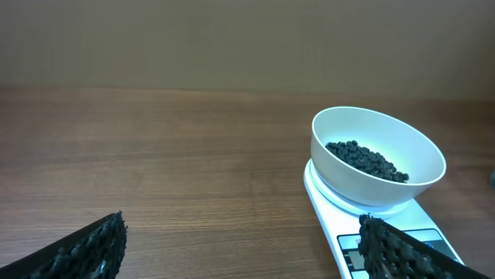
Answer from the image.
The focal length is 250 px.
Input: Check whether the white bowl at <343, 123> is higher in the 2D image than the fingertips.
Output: Yes.
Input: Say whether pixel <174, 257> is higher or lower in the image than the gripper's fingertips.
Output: In the image, pixel <174, 257> appears lower than the gripper's fingertips.
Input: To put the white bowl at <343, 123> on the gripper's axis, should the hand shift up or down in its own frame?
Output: Move the gripper down.
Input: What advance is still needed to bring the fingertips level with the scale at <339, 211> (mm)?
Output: 179 mm ahead.
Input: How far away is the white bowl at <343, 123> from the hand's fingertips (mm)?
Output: I estimate 348 mm.
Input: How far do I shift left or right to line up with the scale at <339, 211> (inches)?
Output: Around 4.6 in to the right.
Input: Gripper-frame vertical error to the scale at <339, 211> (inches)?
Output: Move the gripper 6.0 in down.
